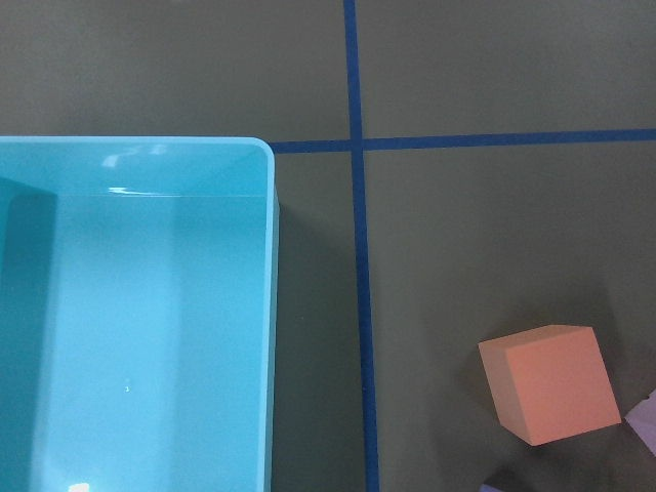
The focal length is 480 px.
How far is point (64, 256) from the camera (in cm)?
37.6
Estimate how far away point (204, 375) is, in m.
0.361
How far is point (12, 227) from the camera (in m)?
0.379
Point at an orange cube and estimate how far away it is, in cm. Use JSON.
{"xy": [549, 383], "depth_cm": 30.4}
